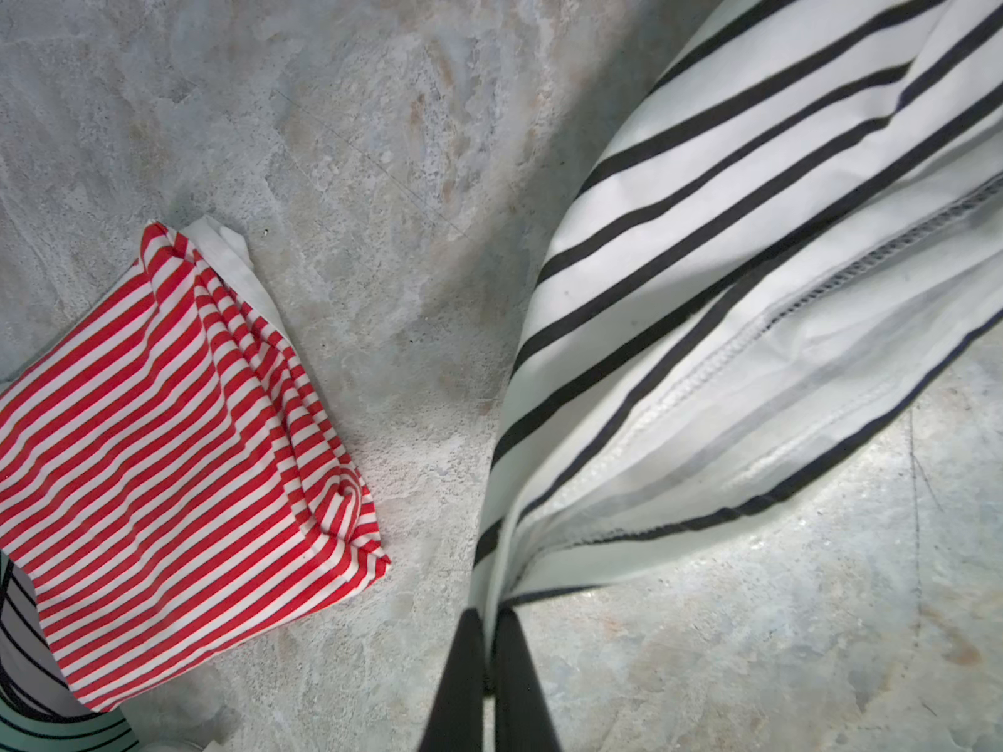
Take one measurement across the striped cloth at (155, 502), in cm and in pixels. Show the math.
True size ≈ 16.4 cm
Endpoints: (71, 332), (228, 647)
Size in the image = √((228 - 71)² + (647 - 332)²) = 352 px
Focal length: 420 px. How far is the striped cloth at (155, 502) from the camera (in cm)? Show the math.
Depth = focal length · true size / size in the image = 420 · 16.4 / 352 = 19.6 cm
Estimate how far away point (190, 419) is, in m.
0.202
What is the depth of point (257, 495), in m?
0.194
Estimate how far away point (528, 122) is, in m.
0.176
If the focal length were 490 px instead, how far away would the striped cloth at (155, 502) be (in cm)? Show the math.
Depth = focal length · true size / size in the image = 490 · 16.4 / 352 = 22.8 cm
